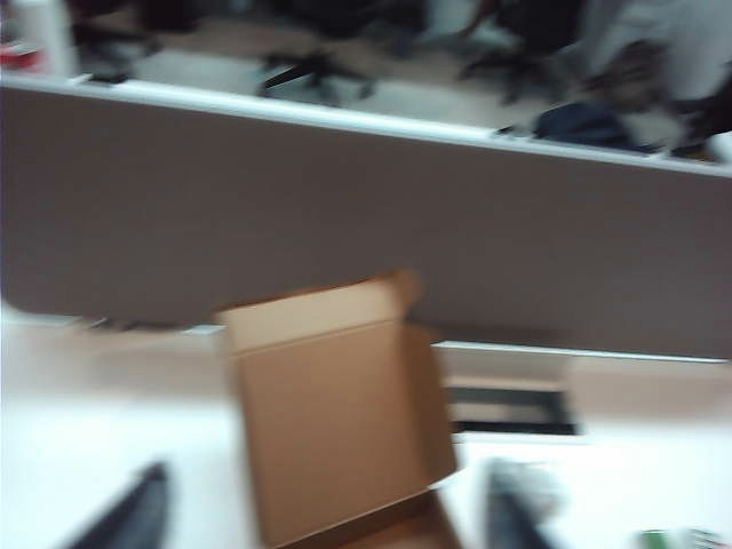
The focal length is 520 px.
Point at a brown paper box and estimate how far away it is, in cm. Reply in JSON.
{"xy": [339, 388], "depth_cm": 55.6}
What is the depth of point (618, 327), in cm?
77.8
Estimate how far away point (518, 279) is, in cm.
68.8
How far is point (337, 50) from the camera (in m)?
3.516
